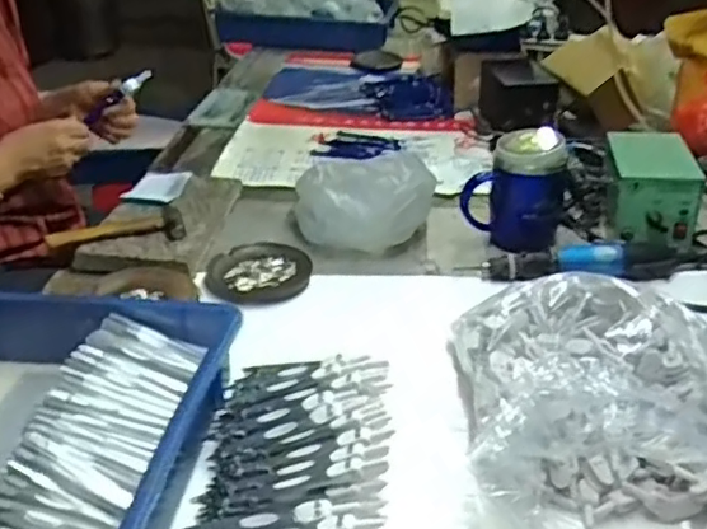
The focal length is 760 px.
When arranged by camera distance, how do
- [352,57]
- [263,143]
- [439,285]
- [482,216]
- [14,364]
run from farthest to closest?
1. [352,57]
2. [263,143]
3. [482,216]
4. [439,285]
5. [14,364]

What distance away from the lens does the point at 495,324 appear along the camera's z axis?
655 mm

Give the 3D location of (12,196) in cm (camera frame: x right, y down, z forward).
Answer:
(-49.2, -9.8, 110.1)

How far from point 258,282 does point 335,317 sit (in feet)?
0.535

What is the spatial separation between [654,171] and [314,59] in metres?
1.218

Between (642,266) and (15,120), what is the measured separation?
35.45 inches

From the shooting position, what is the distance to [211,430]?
2.072 ft

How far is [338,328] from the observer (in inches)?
40.20

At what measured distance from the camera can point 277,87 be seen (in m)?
1.818

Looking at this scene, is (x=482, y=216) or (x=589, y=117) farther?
(x=589, y=117)

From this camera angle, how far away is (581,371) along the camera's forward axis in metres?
0.547

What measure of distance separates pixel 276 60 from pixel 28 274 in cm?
110.2

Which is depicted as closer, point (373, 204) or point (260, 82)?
point (373, 204)

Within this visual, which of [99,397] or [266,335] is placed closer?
[99,397]

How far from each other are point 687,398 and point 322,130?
0.994m

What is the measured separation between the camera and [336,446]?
53.8 centimetres

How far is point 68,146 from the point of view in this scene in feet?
3.586

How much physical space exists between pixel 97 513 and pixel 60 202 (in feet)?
2.768

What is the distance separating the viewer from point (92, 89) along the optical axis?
1.156 metres

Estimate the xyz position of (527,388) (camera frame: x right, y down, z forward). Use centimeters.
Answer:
(12.7, 9.1, 55.8)

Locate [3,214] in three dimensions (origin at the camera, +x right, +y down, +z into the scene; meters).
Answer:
(-0.495, -0.071, 1.079)

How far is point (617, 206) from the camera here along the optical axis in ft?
3.442

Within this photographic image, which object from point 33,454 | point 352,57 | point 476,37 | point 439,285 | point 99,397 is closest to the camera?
point 33,454
